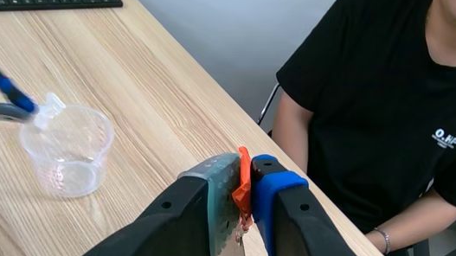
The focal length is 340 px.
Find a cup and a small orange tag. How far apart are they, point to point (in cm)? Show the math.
Cup: pixel (67, 140), depth ~ 43.5 cm
Small orange tag: pixel (241, 195), depth ~ 11.7 cm
Offset in the image plane ~ 26.4 cm
Depth offset = 43.5 - 11.7 = 31.8 cm
Straight-line distance = sqrt(offset in the image plane**2 + depth offset**2) = sqrt(26.4**2 + 31.8**2) = 41.3 cm
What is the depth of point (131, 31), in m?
0.676
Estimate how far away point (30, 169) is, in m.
0.429
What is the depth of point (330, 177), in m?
0.725
